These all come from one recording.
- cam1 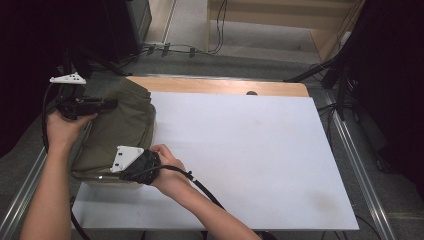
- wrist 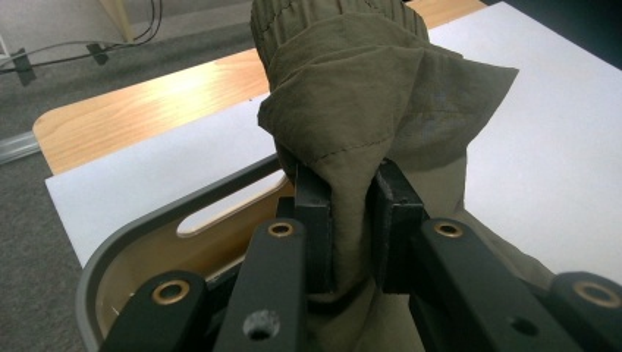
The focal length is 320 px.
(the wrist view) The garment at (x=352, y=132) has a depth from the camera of 81 mm.
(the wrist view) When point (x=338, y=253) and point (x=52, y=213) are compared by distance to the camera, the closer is point (x=338, y=253).
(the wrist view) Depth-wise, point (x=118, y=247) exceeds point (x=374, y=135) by 80 mm.
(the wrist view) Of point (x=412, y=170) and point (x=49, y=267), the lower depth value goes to point (x=412, y=170).
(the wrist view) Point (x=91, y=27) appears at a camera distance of 1403 mm.
